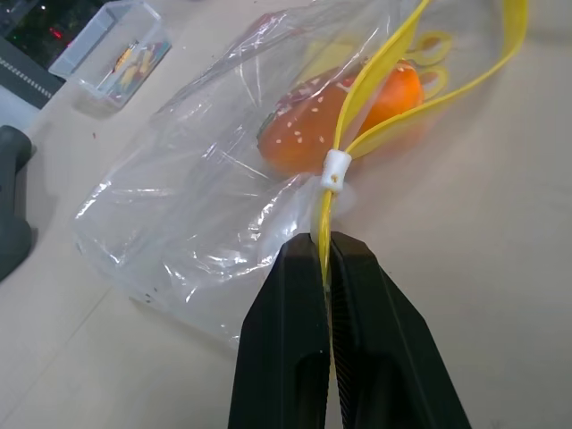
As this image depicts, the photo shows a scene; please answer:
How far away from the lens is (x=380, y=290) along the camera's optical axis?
0.07m

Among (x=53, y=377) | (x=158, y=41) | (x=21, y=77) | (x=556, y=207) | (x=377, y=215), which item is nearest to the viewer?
(x=556, y=207)

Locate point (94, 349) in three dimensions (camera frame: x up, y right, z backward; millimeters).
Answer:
(-73, -104, -191)

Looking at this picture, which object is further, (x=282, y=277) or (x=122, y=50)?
(x=122, y=50)

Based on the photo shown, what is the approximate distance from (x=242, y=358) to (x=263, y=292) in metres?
0.01

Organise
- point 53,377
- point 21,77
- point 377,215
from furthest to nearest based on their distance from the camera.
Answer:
point 21,77, point 53,377, point 377,215

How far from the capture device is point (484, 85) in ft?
0.47

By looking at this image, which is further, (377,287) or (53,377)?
(53,377)

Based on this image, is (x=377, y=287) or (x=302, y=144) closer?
(x=377, y=287)

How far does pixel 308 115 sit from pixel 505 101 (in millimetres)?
76

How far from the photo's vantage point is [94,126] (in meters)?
0.36

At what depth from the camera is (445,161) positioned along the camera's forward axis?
0.450 ft

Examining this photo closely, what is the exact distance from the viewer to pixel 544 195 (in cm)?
11.3

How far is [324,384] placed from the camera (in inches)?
2.45

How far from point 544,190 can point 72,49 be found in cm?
45.3

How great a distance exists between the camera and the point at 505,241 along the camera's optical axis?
0.367 ft

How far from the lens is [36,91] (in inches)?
24.93

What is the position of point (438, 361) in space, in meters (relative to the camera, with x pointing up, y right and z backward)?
(-0.025, 0.026, -0.060)

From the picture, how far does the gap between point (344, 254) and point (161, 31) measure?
35.9cm

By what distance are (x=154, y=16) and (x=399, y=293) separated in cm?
37.1

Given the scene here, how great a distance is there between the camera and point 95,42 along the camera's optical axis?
39.9cm

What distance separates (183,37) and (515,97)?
0.33 metres

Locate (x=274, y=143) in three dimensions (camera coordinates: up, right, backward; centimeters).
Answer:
(3.2, -0.4, -15.2)
